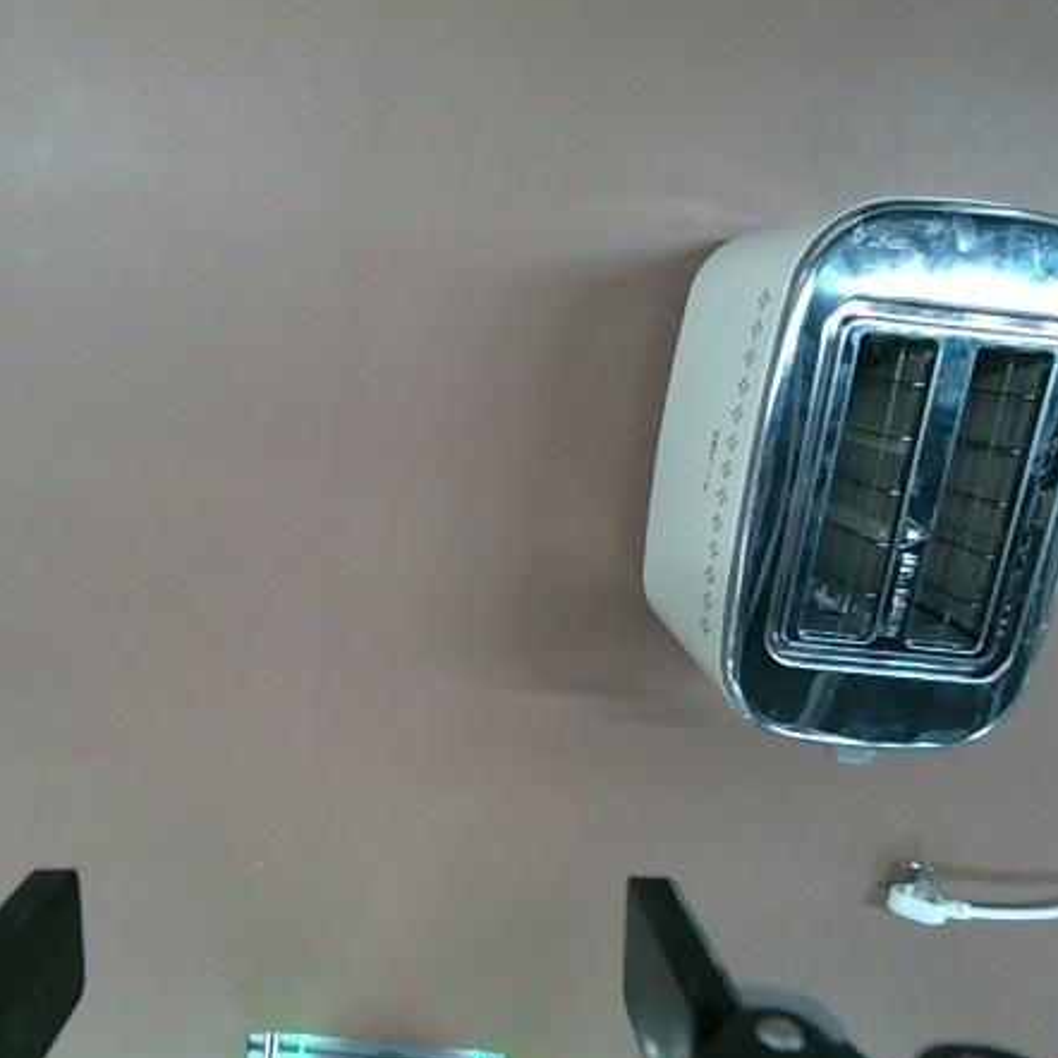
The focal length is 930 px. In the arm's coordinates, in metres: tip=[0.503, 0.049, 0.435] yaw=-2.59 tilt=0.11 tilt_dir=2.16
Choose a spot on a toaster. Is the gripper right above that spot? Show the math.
Toaster: at (898, 365)
Going straight down, the gripper lands at: (395, 500)
Gap right in the image ≈ 0.237 m
Gap up in the image ≈ 0.084 m
Image right, in the arm's axes = (cos(yaw), sin(yaw)) = (cos(-2.59), sin(-2.59)) = (-0.852, -0.524)
Image up, in the arm's axes = (-sin(yaw), cos(yaw)) = (0.524, -0.852)
Move = gap right * image right + gap up * image up = 0.237 * (-0.852, -0.524) + 0.084 * (0.524, -0.852) = (-0.158, -0.196) m
Target = tip + move = (0.503, 0.049) + (-0.158, -0.196) = (0.345, -0.147) m
Length of the move = sqrt((-0.158)^2 + (-0.196)^2) = 0.252 m
Lined up (within 0.02 m)? 0.252 >= 0.02, so no
